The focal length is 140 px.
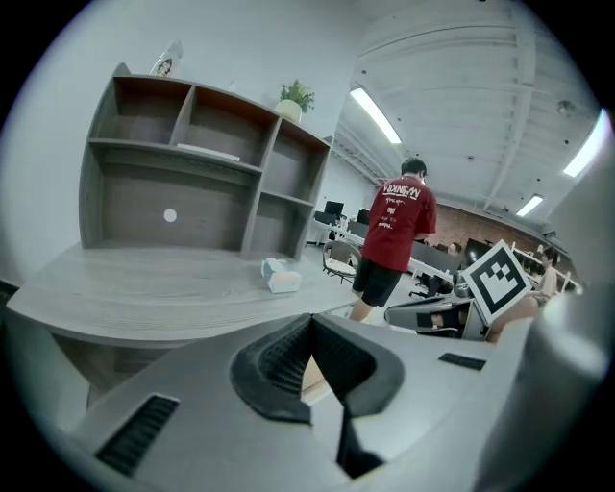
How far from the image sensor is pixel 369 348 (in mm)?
59

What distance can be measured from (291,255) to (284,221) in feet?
0.577

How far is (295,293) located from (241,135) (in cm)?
62.2

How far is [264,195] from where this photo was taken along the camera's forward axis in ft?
2.015

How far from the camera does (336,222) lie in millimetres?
3391

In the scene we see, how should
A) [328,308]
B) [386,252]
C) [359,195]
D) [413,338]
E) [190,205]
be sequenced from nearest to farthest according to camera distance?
[413,338]
[328,308]
[190,205]
[386,252]
[359,195]

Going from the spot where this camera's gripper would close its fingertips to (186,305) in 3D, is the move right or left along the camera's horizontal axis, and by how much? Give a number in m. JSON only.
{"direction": "left", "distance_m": 0.267}

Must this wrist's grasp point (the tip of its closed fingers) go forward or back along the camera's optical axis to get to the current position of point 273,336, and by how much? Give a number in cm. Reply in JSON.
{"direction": "back", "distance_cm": 3.9}

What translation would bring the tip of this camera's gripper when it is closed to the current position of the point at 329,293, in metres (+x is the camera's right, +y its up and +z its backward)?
(0.065, -0.112, -0.368)

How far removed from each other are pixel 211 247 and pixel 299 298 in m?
0.437

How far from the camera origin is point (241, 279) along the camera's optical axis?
411 millimetres

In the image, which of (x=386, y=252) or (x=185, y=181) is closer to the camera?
(x=185, y=181)

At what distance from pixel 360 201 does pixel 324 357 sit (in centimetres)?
565.7

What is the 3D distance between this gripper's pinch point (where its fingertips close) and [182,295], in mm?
338

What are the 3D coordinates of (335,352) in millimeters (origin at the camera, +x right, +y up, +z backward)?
(17, -67, -78)

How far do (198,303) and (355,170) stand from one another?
17.615ft

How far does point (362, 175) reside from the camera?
15.662ft

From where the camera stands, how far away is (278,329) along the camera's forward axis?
0.262 ft

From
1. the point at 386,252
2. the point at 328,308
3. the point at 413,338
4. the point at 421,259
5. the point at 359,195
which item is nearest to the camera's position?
the point at 413,338

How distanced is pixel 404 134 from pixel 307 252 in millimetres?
3395

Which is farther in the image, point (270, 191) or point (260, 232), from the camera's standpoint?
point (260, 232)

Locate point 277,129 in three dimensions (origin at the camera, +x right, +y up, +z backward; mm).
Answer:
(-108, 411, -422)

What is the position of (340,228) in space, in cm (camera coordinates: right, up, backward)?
(75.1, 40.0, -324.8)

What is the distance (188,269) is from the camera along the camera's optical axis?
356mm

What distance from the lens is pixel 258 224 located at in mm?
643

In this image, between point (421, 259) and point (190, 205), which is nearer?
point (190, 205)

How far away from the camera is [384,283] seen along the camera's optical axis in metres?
0.932
